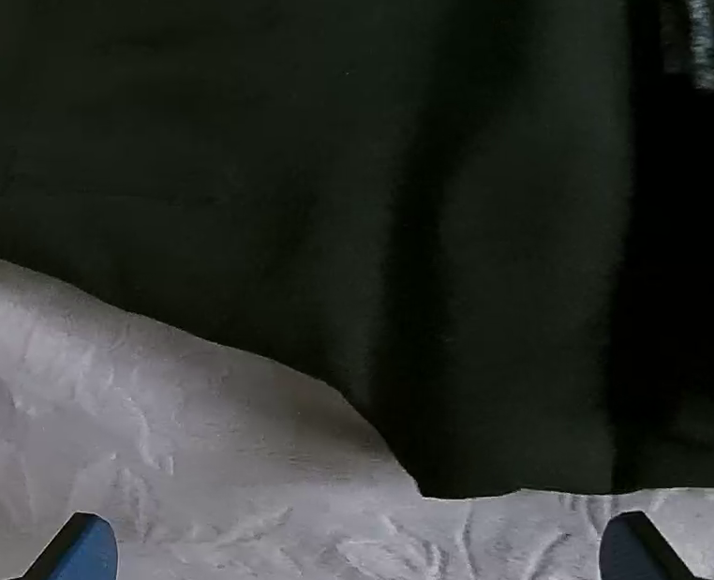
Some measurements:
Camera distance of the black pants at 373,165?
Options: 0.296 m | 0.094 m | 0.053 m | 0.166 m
0.166 m
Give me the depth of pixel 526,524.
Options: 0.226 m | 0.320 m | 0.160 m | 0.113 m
0.160 m
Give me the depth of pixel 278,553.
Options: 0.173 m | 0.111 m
0.173 m
